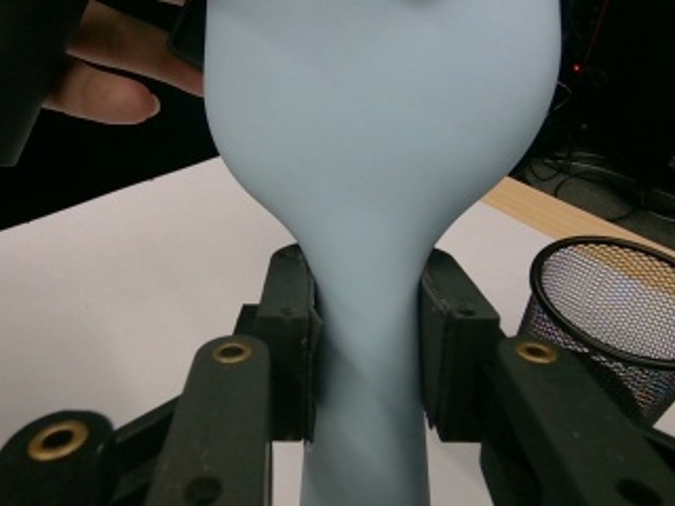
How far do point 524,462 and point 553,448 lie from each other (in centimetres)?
1.5

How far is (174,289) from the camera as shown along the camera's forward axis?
36.5 centimetres

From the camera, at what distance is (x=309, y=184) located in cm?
7.4

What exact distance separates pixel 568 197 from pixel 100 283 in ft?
5.45

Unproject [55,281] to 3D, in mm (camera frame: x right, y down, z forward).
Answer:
(-234, 24, 370)

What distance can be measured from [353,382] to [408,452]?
1.8cm

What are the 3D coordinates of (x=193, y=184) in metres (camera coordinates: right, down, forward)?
(-0.157, -0.074, 0.492)

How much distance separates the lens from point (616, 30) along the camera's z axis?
1662mm

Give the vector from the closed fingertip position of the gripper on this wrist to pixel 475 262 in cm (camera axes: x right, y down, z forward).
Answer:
(11.3, 0.2, 28.4)

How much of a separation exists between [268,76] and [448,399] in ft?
0.19

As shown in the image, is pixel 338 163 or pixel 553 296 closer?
pixel 338 163

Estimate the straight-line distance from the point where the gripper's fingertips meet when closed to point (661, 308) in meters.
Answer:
0.22

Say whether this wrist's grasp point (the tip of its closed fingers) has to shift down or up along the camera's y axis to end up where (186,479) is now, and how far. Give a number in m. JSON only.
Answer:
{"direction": "down", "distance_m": 0.017}

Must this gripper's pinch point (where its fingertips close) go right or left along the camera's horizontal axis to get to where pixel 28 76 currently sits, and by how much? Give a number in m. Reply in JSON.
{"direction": "left", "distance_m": 0.110}

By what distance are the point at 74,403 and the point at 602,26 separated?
207.5 centimetres

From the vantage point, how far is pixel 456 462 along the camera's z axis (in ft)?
0.86

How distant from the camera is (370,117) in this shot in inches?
2.77

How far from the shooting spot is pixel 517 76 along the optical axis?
0.07 meters

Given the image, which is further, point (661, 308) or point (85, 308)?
point (85, 308)

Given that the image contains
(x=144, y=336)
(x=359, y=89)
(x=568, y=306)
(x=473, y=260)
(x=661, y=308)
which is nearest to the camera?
(x=359, y=89)

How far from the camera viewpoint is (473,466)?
0.26 metres

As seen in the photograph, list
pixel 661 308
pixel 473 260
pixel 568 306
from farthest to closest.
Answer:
1. pixel 473 260
2. pixel 568 306
3. pixel 661 308

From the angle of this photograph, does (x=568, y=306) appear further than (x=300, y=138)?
Yes

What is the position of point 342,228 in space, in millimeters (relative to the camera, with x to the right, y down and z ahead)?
(1, -4, 75)

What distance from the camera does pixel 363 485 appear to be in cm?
8.1

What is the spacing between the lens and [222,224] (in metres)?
0.44

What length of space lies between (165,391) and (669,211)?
5.940 ft
